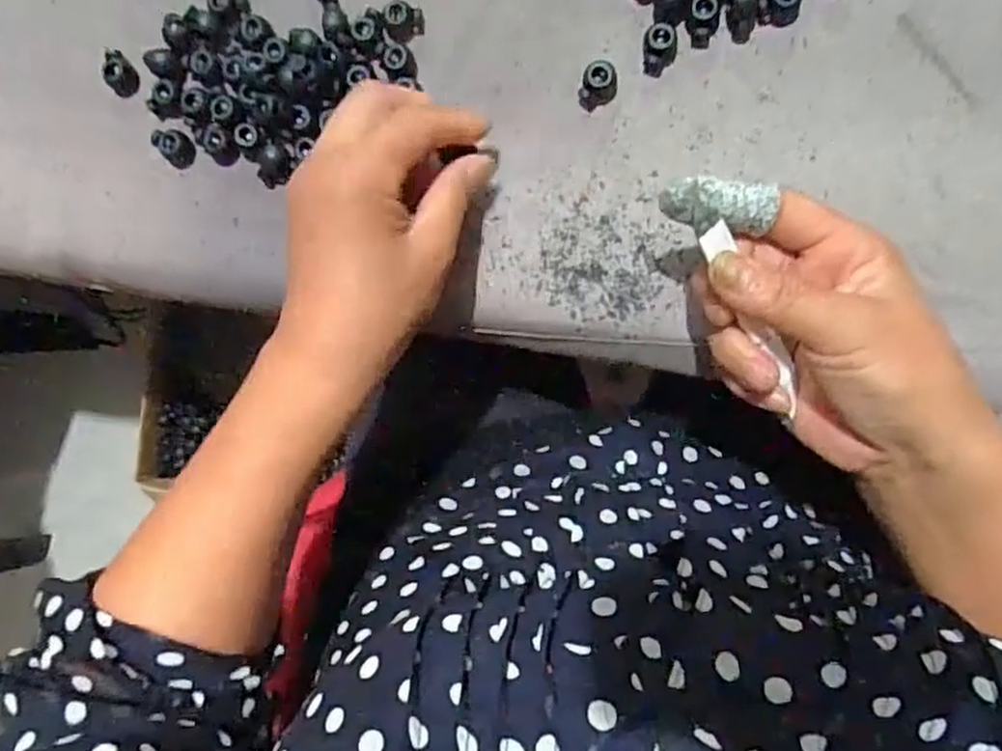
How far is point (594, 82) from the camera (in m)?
0.333
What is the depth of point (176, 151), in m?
0.361
